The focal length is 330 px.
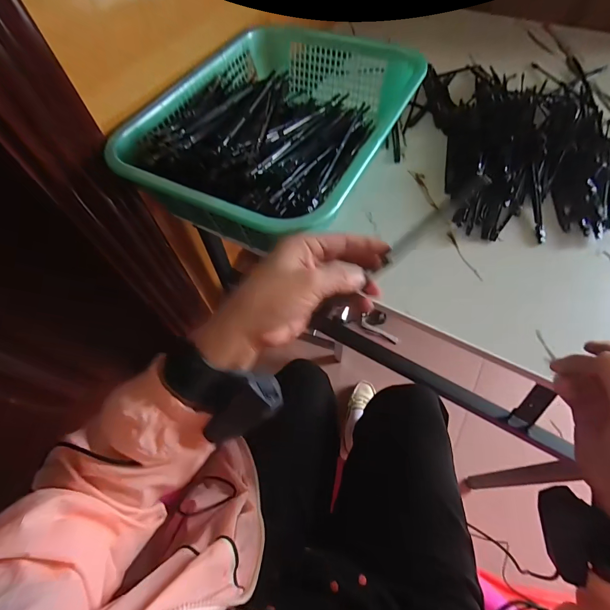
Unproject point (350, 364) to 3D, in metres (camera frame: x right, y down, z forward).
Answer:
(0.171, 0.222, 1.234)

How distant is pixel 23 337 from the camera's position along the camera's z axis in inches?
26.22

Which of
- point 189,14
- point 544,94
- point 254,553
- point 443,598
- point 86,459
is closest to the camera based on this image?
point 86,459

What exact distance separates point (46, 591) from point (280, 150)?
1.292 ft

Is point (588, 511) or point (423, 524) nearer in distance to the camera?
point (588, 511)

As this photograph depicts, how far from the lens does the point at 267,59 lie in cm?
55.3

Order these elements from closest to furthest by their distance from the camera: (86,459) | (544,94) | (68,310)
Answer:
(86,459)
(544,94)
(68,310)

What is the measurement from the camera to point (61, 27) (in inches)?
13.20

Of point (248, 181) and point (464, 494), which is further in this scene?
point (464, 494)

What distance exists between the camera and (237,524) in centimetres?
33.5

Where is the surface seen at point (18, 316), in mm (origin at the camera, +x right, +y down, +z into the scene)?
(-558, 23, 649)

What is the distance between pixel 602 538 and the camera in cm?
26.0

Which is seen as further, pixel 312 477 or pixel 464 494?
pixel 464 494

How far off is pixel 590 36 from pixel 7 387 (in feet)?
4.50

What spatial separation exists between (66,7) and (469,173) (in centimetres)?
49.4

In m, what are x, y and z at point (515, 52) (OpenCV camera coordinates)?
(0.408, -0.490, 0.646)

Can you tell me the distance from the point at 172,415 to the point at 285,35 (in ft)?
1.97

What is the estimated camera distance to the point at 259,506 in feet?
1.40

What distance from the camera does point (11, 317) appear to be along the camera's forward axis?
632mm

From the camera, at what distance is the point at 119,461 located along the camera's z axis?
0.25 m

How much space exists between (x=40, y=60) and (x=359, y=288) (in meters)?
0.39

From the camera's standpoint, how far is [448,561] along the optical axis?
41.1 cm

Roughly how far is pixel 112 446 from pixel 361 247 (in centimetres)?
24.8
